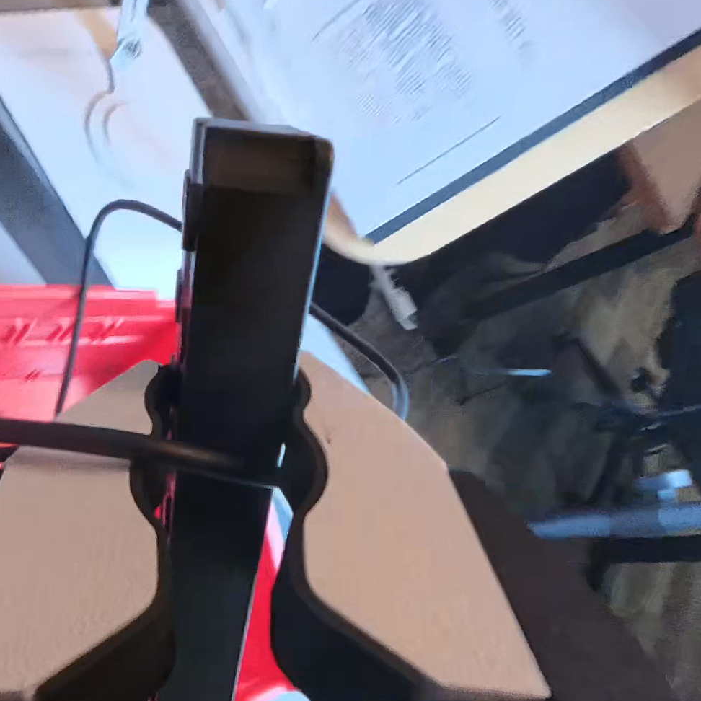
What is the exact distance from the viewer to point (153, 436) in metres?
0.095

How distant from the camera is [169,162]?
44.2 cm

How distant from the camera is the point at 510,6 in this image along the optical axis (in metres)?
0.287

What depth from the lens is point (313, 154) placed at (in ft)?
0.315

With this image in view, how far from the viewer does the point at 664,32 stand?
0.281 m

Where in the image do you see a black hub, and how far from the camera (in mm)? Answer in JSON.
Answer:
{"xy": [249, 252], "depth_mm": 97}

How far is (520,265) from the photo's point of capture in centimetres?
235.8

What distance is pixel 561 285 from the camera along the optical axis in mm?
1903

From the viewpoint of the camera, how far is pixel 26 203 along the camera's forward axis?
1.165 ft

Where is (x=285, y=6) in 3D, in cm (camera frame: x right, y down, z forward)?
(-3.6, -16.6, 30.0)

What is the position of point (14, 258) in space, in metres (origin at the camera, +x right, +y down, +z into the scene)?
(-0.213, -0.058, 0.337)
